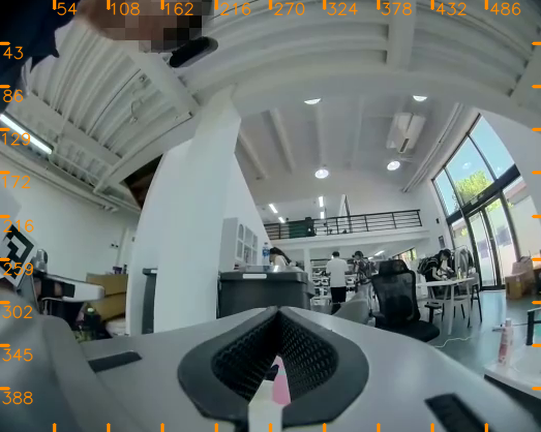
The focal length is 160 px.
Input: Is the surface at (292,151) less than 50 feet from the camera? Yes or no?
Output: Yes
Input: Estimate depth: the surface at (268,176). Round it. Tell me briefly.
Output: Around 24 feet.
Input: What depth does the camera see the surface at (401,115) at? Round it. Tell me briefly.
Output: 12 feet or so.
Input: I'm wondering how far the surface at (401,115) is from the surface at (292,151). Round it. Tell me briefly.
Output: My estimate is 14 feet.
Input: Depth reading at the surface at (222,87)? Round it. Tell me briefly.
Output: 4 feet or so.
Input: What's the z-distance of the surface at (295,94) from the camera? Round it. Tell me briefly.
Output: Depth: 4 feet.
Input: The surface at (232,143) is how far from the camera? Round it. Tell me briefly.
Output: Roughly 4 feet from the viewpoint.
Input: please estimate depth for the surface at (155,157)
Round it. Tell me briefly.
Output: The depth is 6 feet.
